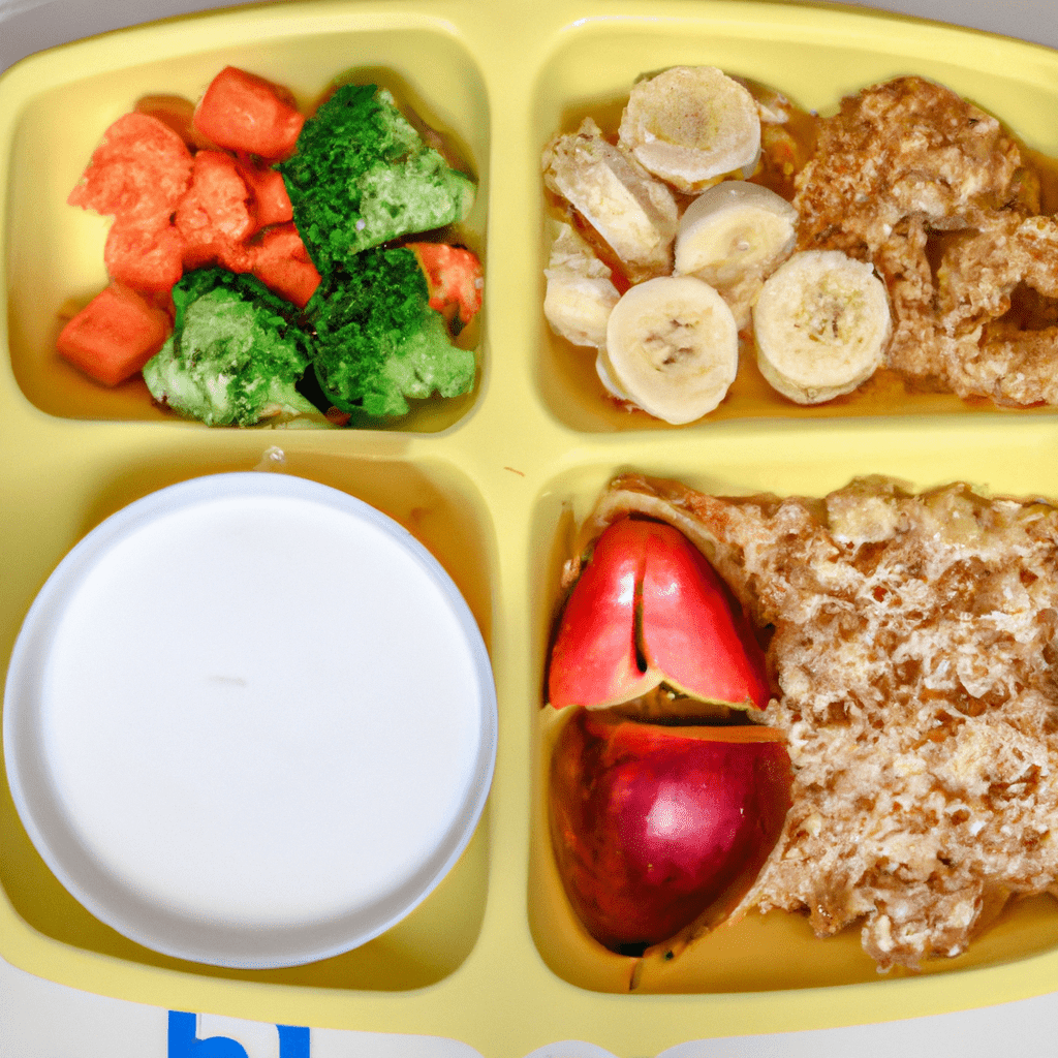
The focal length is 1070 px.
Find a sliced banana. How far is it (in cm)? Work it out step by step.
Pixel: (615, 198)
Edge pixels: (560, 136), (670, 268)
Size in pixels = sqrt((670 - 560)^2 + (268 - 136)^2) = 172 px
True size: about 3.7 cm
Depth = focal length * true size / size in pixels = 1070 * 3.7 / 172 = 23.0 cm
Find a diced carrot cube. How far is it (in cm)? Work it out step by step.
Pixel: (135, 172)
Edge pixels: (84, 208), (180, 138)
Size in pixels = sqrt((180 - 84)^2 + (208 - 138)^2) = 119 px
True size: about 2.6 cm
Depth = focal length * true size / size in pixels = 1070 * 2.6 / 119 = 23.4 cm
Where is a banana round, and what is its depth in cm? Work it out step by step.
Pixel: (821, 325)
Edge pixels: (798, 403), (842, 253)
Size in pixels = sqrt((842 - 798)^2 + (403 - 253)^2) = 156 px
True size: about 3.3 cm
Depth = focal length * true size / size in pixels = 1070 * 3.3 / 156 = 22.6 cm
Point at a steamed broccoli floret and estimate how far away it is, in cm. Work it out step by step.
Pixel: (366, 178)
Edge pixels: (281, 165), (472, 194)
Size in pixels = sqrt((472 - 281)^2 + (194 - 165)^2) = 193 px
True size: about 4.1 cm
Depth = focal length * true size / size in pixels = 1070 * 4.1 / 193 = 22.7 cm
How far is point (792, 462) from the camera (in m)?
0.233
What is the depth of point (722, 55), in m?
0.234
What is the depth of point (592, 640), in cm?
22.4
